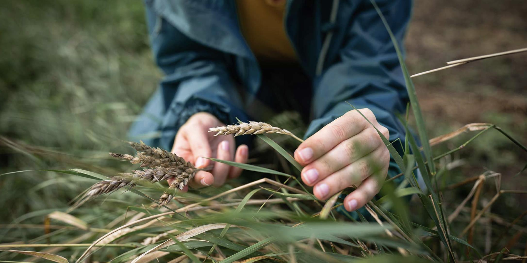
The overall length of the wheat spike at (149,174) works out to 111 millimeters.
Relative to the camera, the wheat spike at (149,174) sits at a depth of 250 millimeters.
